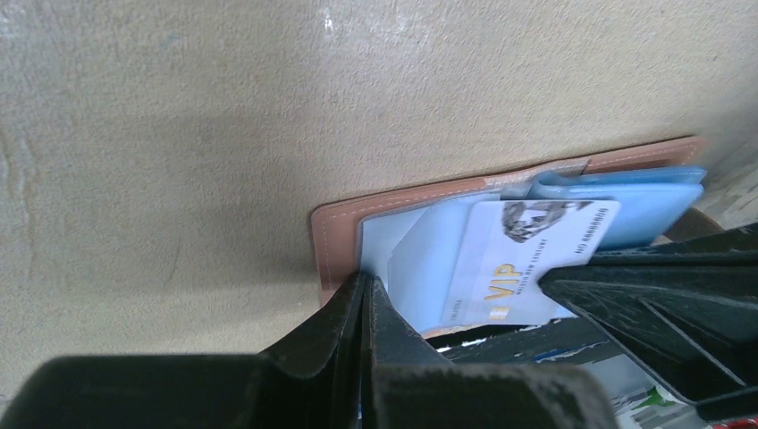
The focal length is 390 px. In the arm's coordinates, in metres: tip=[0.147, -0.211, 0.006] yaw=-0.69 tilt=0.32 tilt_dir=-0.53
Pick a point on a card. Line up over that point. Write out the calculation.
Card: at (530, 236)
Going straight down, the gripper lands at: (362, 274)
Gap right in the image ≈ 0.064 m
Gap up in the image ≈ 0.013 m
Image right, in the arm's axes = (cos(yaw), sin(yaw)) = (cos(-0.69), sin(-0.69)) = (0.771, -0.637)
Image up, in the arm's axes = (-sin(yaw), cos(yaw)) = (0.637, 0.771)
Move = gap right × image right + gap up × image up = 0.064 × (0.771, -0.637) + 0.013 × (0.637, 0.771) = (0.058, -0.031) m
New position = tip + move = (0.147, -0.211) + (0.058, -0.031) = (0.205, -0.242) m
Length of the move = √(0.058² + (-0.031)²) = 0.066 m
Lined up before the move (within 0.02 m)? 0.066 ≥ 0.02, so no
